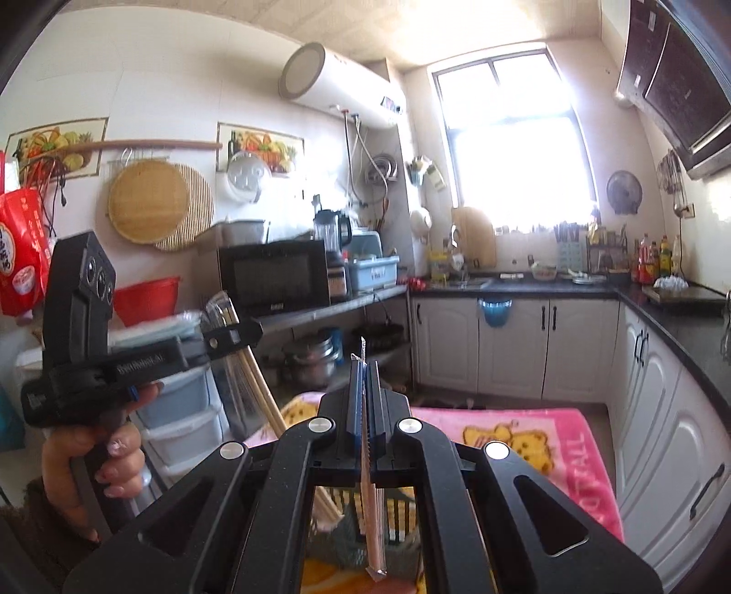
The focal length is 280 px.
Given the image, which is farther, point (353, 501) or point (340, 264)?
point (340, 264)

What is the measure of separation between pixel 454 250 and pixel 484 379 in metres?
0.85

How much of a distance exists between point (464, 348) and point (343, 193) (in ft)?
4.18

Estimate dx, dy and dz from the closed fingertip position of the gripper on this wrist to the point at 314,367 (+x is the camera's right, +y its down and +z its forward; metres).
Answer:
(-0.208, 0.245, 1.024)

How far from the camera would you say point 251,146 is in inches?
49.41

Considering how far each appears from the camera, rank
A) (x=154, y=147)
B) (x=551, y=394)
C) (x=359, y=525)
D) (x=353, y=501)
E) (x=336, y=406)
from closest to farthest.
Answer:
(x=336, y=406) → (x=359, y=525) → (x=353, y=501) → (x=154, y=147) → (x=551, y=394)

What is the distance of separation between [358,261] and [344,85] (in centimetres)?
106.0

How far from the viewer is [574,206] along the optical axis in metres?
1.49

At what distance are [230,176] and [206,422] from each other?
3.625 feet

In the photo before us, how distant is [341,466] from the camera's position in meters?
0.07

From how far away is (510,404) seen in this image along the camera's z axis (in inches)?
56.08

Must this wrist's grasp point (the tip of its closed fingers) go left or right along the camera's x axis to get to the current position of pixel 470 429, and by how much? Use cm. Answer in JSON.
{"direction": "right", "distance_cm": 25.1}

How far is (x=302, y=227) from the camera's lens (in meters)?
1.56

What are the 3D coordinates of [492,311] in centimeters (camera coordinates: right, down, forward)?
(66.9, 5.6, 134.6)

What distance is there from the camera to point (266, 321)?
0.96 m

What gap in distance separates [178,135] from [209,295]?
81.4 centimetres

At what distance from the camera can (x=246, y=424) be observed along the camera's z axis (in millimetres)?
866

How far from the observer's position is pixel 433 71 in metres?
1.83

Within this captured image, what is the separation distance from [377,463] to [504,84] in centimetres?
264.4

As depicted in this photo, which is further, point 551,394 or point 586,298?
point 551,394

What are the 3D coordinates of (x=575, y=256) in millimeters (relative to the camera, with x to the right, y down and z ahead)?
(1418, -299, 1458)

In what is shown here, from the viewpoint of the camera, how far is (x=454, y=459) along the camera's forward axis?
0.203 ft

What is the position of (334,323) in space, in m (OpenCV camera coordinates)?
(-0.176, 0.141, 1.739)

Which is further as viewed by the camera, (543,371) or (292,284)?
(543,371)

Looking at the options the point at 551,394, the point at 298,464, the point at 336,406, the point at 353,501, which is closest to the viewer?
the point at 298,464

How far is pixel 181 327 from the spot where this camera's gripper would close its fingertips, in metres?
0.81

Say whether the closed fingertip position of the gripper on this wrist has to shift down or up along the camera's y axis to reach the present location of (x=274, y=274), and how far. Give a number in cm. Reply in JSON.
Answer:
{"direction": "up", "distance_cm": 12.9}
